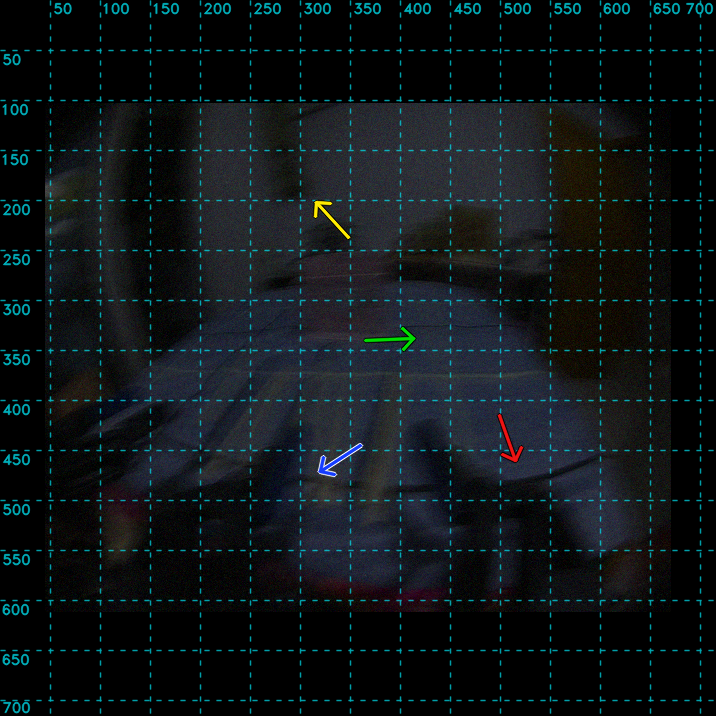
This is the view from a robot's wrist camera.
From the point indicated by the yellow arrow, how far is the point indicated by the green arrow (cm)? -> 169.6
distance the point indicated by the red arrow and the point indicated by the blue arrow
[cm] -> 17.1
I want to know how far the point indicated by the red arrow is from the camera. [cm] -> 16.6
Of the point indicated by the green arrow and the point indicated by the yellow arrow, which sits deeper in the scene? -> point indicated by the yellow arrow
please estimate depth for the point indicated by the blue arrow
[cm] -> 18.6
